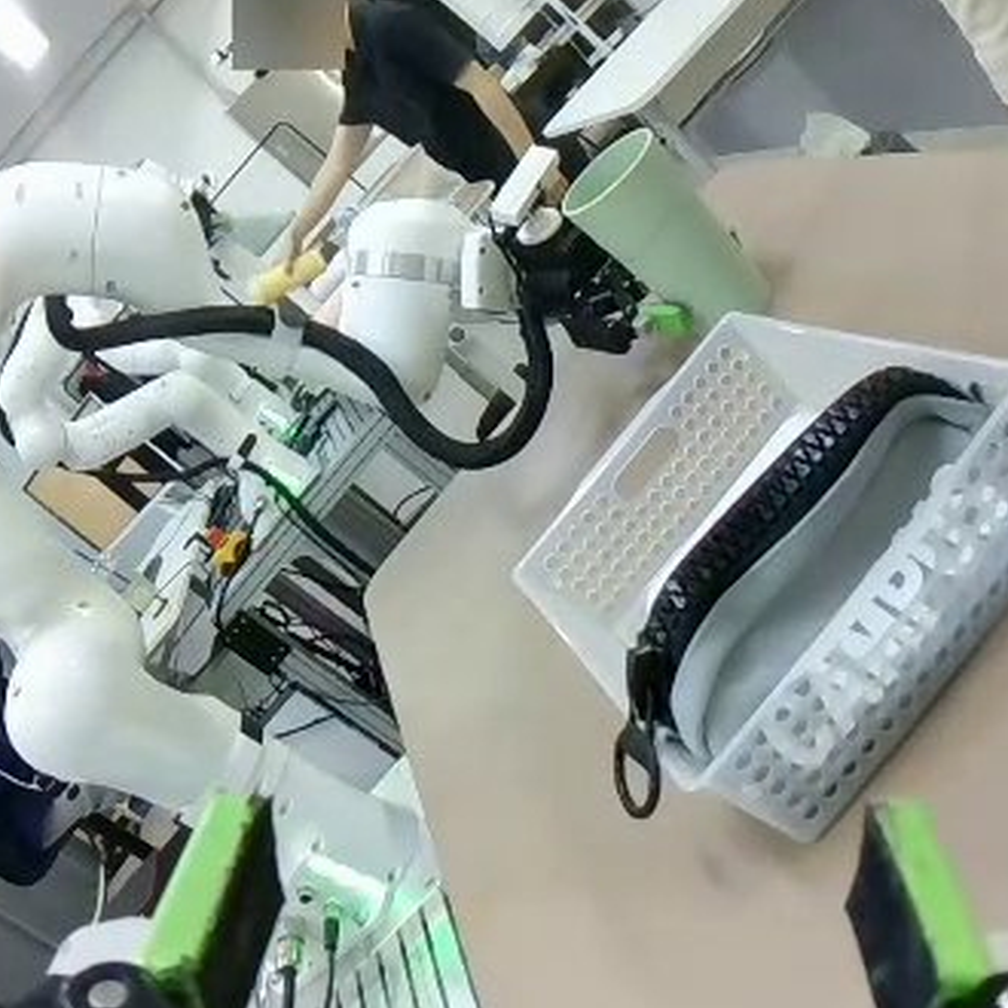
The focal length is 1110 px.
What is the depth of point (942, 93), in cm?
277.4
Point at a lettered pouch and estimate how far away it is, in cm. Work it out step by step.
Location: (817, 539)
Edges: (615, 762), (925, 377)
Size in the image = sqrt((925 - 615)^2 + (762 - 377)^2) = 494 px
Actual size: about 20.6 cm
Depth = focal length * actual size / size in the image = 1110 * 20.6 / 494 = 46.3 cm
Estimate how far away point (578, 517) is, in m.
0.67
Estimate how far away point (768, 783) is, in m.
0.42
